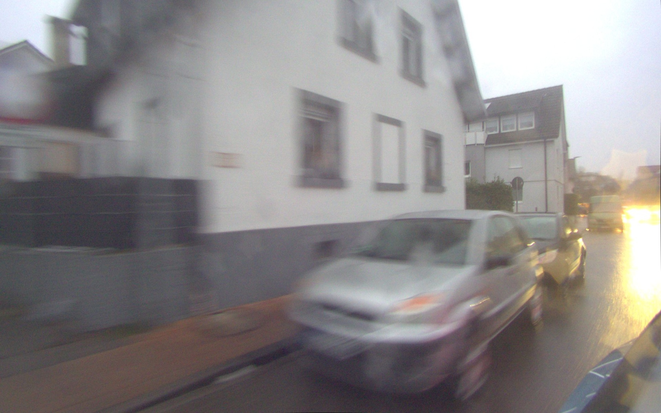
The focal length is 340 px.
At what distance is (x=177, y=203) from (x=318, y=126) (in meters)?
3.62

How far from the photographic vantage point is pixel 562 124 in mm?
27577

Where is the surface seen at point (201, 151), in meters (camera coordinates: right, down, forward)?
(-1.76, -0.69, 4.84)

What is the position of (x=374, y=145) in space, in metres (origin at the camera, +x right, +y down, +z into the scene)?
(1.08, -1.22, 7.60)

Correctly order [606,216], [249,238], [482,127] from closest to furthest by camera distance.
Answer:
[249,238] → [606,216] → [482,127]

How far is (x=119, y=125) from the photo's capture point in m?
7.48

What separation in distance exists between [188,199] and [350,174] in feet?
11.3

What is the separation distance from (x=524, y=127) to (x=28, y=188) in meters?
28.8

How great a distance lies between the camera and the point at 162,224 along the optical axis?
4.04 metres

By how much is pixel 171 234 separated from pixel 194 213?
41 centimetres

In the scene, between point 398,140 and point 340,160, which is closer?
point 340,160

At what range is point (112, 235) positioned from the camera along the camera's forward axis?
388 cm

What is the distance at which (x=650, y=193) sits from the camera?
5584 cm

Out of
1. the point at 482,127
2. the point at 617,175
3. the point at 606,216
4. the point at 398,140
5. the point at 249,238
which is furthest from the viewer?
the point at 617,175

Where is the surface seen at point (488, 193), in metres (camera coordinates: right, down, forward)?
(7.79, -0.44, 16.43)

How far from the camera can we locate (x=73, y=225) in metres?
4.17

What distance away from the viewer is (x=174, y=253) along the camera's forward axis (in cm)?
424

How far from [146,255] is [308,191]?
9.48 feet

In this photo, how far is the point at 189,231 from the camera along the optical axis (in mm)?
4484

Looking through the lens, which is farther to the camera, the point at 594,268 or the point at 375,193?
the point at 594,268

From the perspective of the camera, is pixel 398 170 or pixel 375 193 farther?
pixel 398 170

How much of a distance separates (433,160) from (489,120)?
67.2 ft

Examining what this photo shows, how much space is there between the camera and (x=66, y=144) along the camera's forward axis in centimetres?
826
